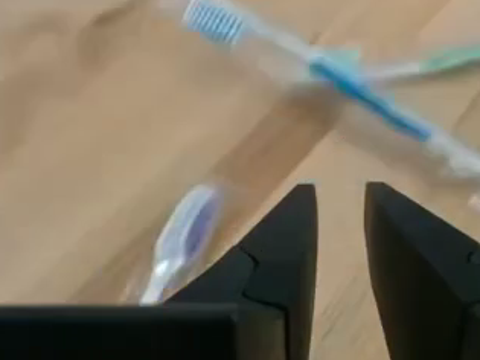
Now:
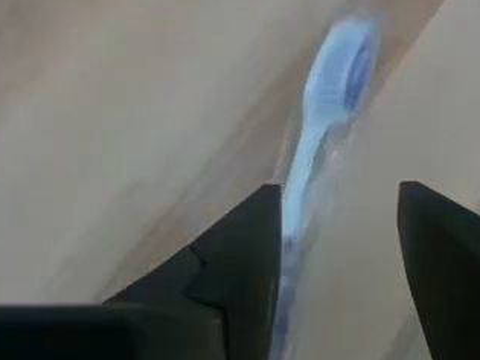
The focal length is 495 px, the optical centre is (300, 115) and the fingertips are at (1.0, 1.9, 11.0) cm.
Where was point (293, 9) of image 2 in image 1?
[158, 180]
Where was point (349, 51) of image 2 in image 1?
[193, 210]
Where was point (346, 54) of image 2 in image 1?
[191, 214]
